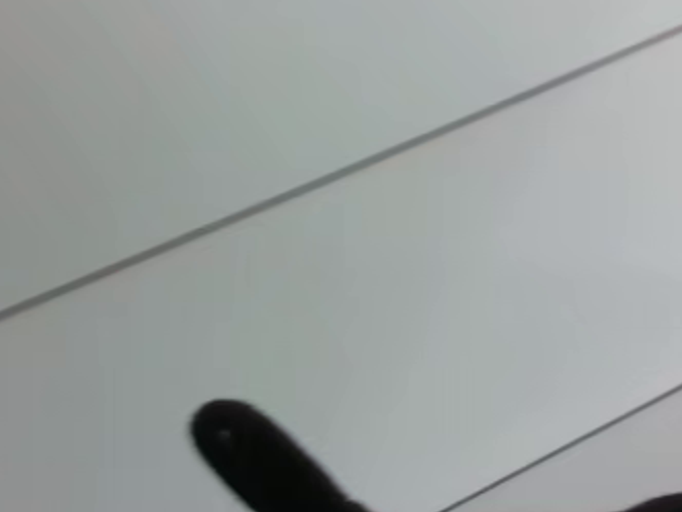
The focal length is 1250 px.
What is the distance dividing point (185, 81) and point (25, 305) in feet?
0.420

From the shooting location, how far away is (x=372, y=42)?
55.0 cm

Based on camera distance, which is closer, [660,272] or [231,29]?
[231,29]

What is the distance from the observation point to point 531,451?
0.923 m

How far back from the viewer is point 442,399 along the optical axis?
2.632 ft

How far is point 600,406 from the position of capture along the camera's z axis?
36.66 inches

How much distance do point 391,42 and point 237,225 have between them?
109 mm

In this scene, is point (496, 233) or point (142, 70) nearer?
point (142, 70)

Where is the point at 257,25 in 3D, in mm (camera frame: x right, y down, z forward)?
(-34, -92, 508)

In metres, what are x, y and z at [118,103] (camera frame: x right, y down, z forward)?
(-0.089, -0.061, 0.498)

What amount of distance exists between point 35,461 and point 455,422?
309 mm

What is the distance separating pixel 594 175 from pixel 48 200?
13.05 inches

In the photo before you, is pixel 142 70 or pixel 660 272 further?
pixel 660 272

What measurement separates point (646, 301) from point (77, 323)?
1.408 feet

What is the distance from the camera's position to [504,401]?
848 mm

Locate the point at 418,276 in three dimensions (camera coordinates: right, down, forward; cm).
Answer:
(4.2, 1.1, 69.3)

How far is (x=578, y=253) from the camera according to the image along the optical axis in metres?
0.767

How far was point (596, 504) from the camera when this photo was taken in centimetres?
91.9

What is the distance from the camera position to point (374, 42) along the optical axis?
551mm

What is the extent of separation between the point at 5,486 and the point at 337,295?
0.201m

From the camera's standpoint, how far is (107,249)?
551mm
